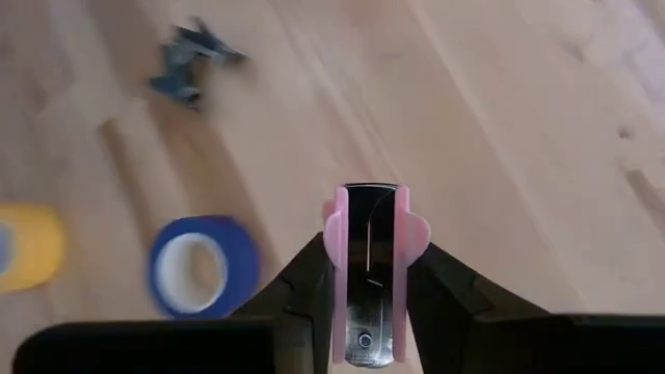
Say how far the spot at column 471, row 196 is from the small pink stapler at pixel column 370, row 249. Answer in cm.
It comes to 11.5 cm.
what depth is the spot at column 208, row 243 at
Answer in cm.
I'd estimate 19.3 cm.
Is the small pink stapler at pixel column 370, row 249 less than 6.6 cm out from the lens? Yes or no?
No
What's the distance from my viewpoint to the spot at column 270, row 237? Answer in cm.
It's about 20.8 cm away.
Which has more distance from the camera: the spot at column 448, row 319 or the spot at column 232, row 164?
The spot at column 232, row 164, it's more distant.
